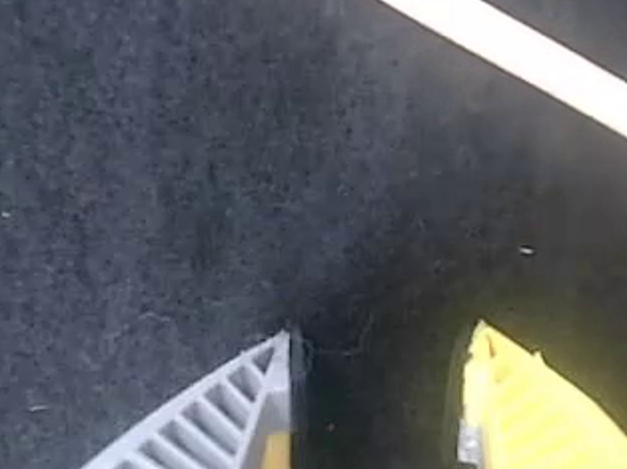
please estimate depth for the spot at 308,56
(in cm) Looks like 9.6 centimetres.
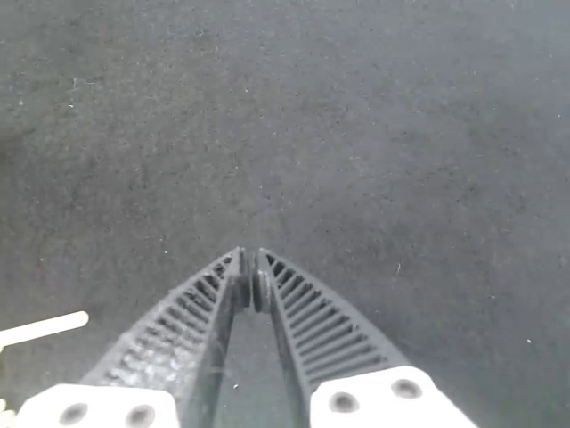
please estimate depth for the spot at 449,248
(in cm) Looks like 17.2 centimetres.
